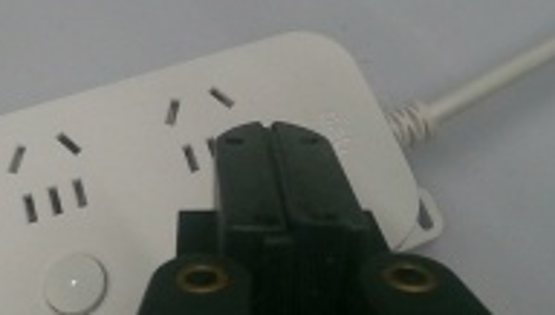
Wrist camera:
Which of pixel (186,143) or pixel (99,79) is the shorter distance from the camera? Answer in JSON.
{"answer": "pixel (186,143)"}
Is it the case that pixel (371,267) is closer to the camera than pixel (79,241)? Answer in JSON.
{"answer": true}
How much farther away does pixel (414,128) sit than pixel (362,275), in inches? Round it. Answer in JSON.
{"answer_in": 4}
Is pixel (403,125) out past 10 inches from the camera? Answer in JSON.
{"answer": false}
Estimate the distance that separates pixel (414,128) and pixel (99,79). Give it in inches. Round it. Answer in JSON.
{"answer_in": 4}
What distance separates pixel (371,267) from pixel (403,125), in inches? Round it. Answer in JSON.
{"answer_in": 4}
